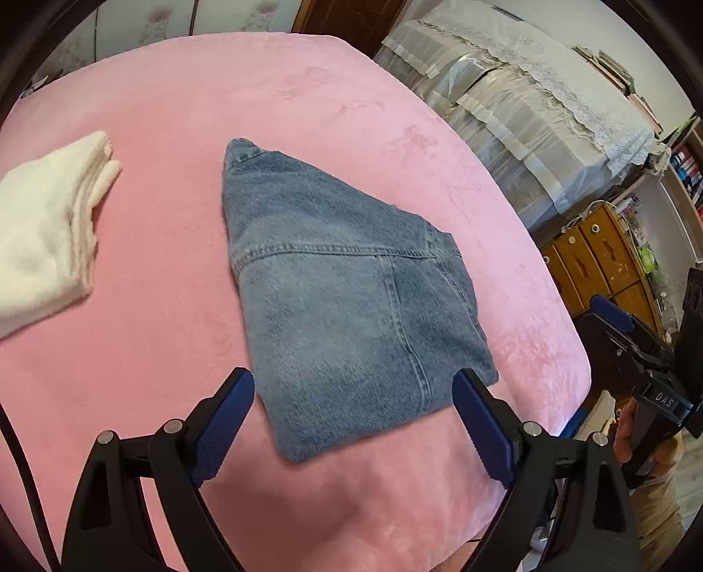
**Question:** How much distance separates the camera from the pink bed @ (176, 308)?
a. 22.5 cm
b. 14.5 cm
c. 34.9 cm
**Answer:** a

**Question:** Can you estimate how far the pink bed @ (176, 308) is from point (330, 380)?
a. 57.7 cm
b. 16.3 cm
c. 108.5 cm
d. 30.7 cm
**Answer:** b

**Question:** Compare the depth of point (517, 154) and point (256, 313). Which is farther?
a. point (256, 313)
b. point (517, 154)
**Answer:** b

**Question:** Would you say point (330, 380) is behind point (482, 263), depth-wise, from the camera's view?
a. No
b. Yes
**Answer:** a

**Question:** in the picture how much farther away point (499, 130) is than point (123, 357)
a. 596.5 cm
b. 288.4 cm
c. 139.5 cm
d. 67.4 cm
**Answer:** d

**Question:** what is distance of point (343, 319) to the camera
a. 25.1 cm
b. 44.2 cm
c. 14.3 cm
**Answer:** a

